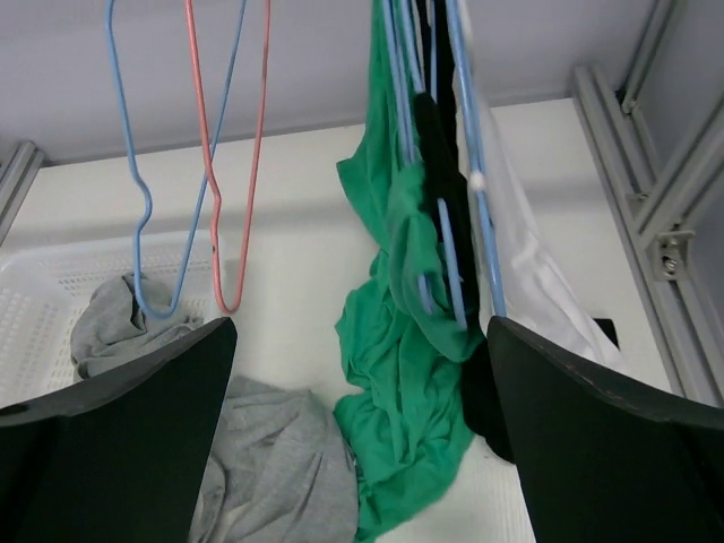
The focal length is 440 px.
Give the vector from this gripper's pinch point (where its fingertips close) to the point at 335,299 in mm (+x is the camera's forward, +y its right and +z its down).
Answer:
(446, -36, 12)

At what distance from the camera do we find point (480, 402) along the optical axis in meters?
0.43

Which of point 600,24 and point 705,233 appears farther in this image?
point 600,24

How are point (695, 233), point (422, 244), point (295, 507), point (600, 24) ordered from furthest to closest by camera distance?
1. point (600, 24)
2. point (695, 233)
3. point (295, 507)
4. point (422, 244)

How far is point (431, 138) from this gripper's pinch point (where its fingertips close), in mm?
109

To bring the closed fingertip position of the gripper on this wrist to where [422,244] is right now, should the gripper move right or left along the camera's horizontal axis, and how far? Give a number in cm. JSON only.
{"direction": "right", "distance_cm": 3.0}

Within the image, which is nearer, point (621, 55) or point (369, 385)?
point (369, 385)

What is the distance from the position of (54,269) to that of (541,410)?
0.71 meters

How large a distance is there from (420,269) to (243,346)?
16.95 inches

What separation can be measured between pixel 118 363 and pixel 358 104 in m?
0.54

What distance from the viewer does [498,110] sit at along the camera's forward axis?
0.71 meters

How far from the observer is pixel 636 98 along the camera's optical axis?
26.99 inches

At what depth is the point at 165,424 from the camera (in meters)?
0.10

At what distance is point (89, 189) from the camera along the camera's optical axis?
0.81 meters

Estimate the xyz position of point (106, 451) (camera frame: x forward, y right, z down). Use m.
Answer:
(0.078, -0.046, 0.031)

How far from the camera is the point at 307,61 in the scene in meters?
0.69

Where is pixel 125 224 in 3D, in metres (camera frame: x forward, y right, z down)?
(0.745, -0.405, -0.090)

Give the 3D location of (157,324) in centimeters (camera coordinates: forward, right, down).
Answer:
(55.0, -25.7, 5.9)

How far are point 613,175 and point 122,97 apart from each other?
76.6cm

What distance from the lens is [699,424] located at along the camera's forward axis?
0.204 feet

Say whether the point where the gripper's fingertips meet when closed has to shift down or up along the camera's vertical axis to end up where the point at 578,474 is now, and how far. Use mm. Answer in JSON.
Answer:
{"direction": "down", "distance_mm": 22}

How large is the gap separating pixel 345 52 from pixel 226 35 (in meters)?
0.18

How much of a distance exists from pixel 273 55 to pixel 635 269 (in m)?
0.59

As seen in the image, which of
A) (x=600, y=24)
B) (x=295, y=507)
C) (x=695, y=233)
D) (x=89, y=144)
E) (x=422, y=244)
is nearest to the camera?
(x=422, y=244)

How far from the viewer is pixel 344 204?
67.1cm

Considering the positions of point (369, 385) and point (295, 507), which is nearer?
point (295, 507)

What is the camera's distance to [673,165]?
0.42 meters
